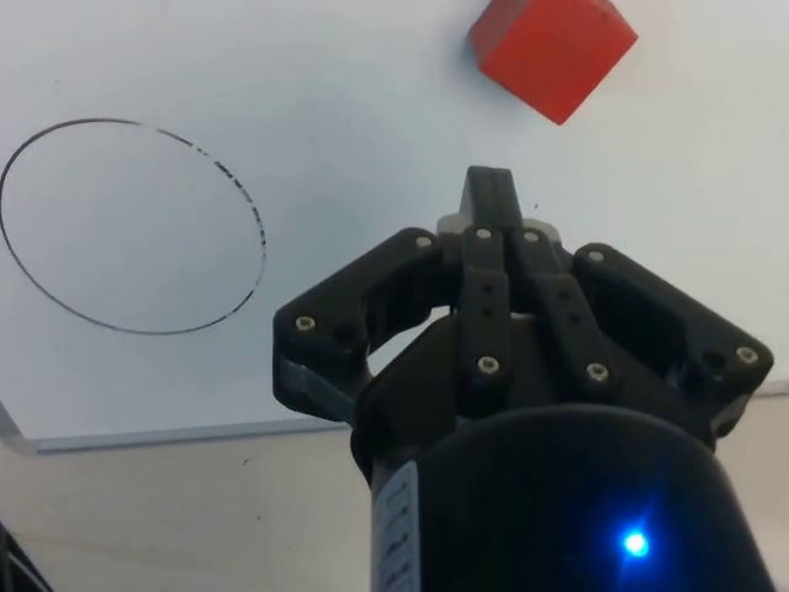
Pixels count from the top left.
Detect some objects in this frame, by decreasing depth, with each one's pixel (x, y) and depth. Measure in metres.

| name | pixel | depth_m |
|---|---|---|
| whiteboard | [181, 172] | 0.415 |
| red cube | [551, 54] | 0.319 |

